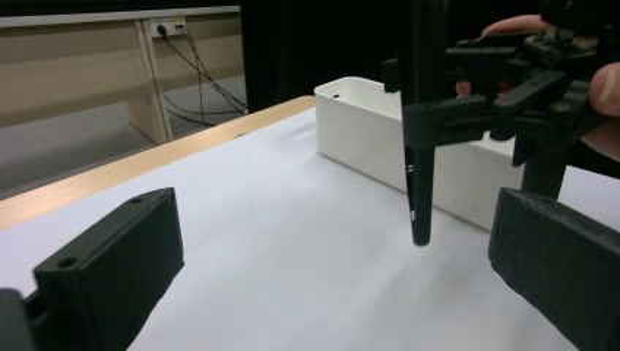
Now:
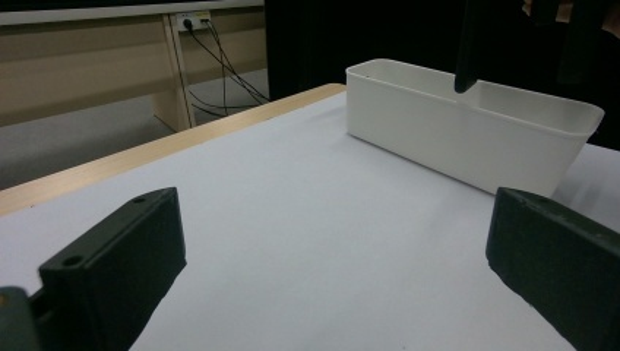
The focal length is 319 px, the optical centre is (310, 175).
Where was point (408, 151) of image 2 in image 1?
[377, 172]
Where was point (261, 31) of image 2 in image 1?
[237, 37]
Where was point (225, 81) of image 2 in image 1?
[202, 87]
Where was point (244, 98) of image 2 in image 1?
[222, 104]
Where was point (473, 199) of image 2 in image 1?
[440, 221]
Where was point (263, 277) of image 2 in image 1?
[224, 316]
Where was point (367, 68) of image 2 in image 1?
[338, 87]
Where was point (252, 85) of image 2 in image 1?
[229, 92]
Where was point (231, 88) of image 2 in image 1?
[208, 94]
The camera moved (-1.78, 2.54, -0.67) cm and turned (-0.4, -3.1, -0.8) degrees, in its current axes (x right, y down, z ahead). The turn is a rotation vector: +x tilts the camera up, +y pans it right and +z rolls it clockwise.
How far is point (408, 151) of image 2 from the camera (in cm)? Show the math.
Same point in image 1: (377, 172)
Lens distortion: small
With the camera's turn undone = (377, 172) rotated by (0.4, 3.1, 0.8) degrees = (395, 171)
Disparity in y = 171 - 151 = 20 px
Pixels from centre = 171 - 175 = -4 px
Depth = (focal length · move down - pixels from centre · move ahead) / disparity = (319 · 2.54 - (-4) · (-0.67)) / 20 = (810.26 - 2.68) / 20 = 807.58 / 20 = 40.4 cm
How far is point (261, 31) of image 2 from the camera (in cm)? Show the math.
Same point in image 1: (237, 37)
Lens distortion: small
With the camera's turn undone = (237, 37) rotated by (0.4, 3.1, 0.8) degrees = (257, 35)
Disparity in x = 257 - 261 = -4 px, too small to triangulate
Depth by eye ≈ 180.5 cm
